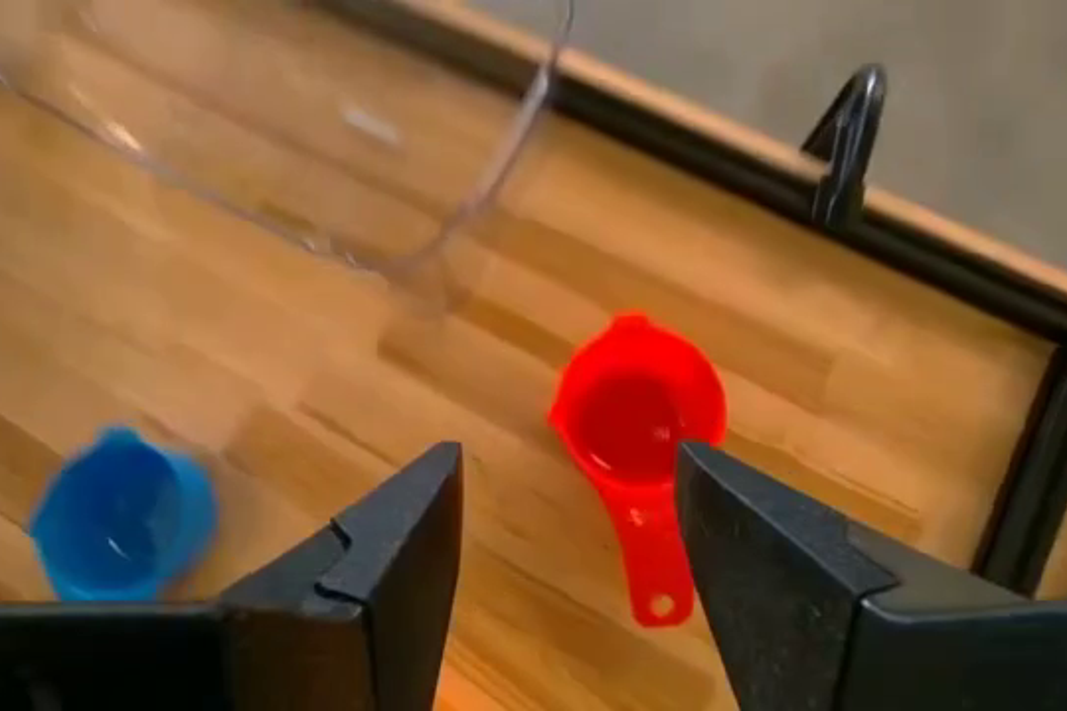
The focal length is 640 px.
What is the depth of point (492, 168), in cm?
39.0
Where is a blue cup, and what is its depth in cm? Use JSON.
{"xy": [123, 522], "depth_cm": 34.7}
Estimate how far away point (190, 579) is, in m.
0.345
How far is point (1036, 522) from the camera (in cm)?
31.5
